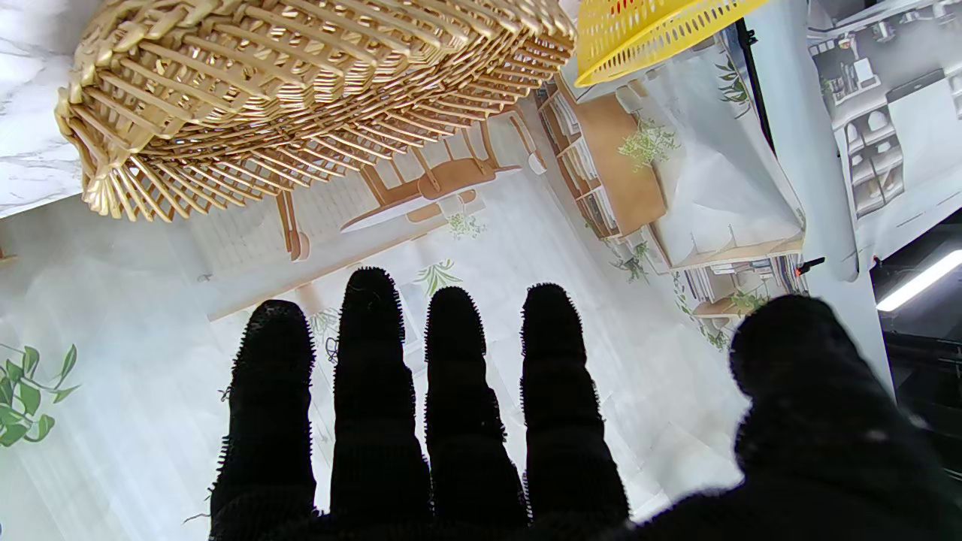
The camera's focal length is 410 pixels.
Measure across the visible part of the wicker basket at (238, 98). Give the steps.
True size ~ 29.1 cm
Edge pixels: (56, 110), (500, 110)
Apparent size = 500 - 56 = 444 px
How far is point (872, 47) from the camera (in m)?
2.07
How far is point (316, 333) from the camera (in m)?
0.65
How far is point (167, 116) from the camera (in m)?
0.16
